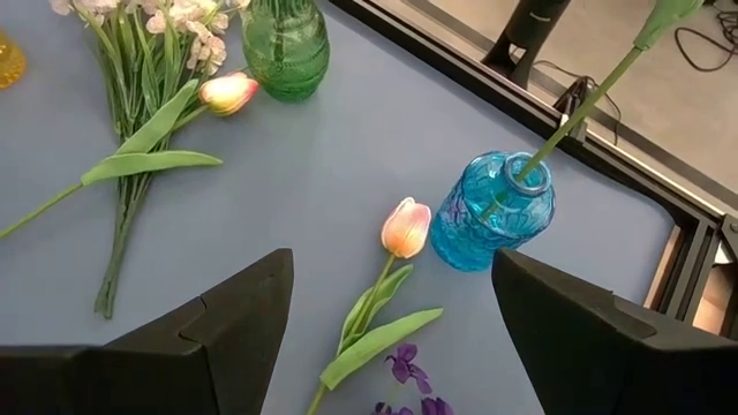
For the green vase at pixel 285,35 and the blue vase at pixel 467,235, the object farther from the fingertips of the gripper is the green vase.
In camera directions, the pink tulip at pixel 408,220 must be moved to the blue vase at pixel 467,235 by 3.7 cm right, 0.9 cm down and 2.8 cm back.
